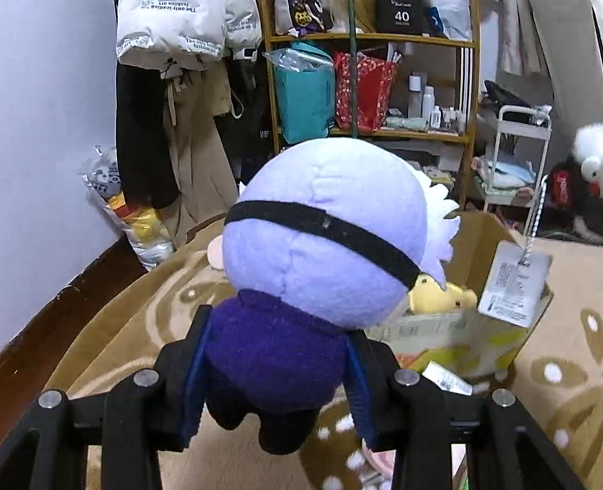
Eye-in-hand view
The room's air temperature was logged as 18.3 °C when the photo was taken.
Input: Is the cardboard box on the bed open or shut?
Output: The cardboard box is open at the top.
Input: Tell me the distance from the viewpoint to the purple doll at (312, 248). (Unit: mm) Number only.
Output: 85
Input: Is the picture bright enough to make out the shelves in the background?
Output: Yes, the scene is lit well enough to see the shelves and the things on them.
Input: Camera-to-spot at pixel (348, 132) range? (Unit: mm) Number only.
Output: 1047
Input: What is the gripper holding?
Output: It is holding a plush toy with a pale purple head and a darker purple body.
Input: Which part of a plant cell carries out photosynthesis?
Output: The chloroplast
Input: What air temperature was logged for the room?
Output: 18.3 °C
